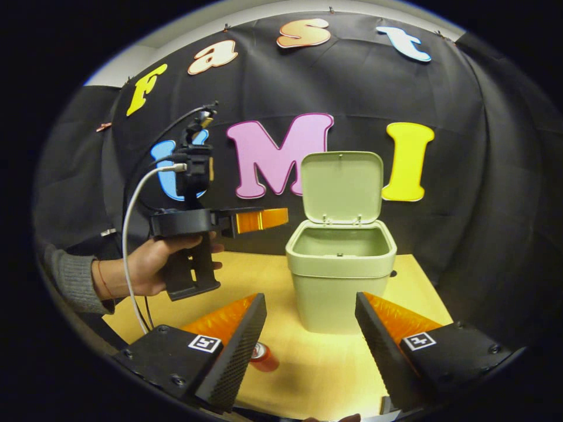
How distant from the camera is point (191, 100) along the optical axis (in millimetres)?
540

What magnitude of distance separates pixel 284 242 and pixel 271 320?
395 millimetres

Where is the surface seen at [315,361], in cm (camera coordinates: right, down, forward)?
(5.7, 37.1, 27.9)

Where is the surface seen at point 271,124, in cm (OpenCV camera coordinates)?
(-4.0, -31.2, 54.9)

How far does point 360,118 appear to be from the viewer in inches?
18.73

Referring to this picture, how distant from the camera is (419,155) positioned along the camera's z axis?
46.7 cm

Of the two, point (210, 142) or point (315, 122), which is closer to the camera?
point (315, 122)

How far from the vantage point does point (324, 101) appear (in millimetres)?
483

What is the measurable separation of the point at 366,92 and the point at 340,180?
359 millimetres

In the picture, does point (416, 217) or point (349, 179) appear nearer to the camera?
point (349, 179)

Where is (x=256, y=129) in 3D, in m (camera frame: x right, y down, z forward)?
(-0.089, -0.301, 0.564)

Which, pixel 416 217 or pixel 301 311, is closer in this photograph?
pixel 301 311

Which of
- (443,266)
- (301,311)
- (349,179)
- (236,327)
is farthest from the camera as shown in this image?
(443,266)

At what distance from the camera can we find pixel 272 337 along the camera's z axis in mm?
373

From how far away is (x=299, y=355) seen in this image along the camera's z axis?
0.31m

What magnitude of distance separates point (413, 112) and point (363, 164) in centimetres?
32.8

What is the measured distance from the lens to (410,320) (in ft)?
0.24

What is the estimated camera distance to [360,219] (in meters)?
0.45

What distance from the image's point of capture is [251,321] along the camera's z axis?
0.10m

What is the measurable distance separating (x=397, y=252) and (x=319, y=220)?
0.49 meters

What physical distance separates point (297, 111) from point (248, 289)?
67.9 cm

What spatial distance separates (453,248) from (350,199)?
61.4 centimetres

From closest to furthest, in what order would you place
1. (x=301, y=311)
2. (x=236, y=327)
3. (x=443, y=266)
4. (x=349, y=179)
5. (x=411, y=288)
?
(x=236, y=327)
(x=301, y=311)
(x=349, y=179)
(x=411, y=288)
(x=443, y=266)
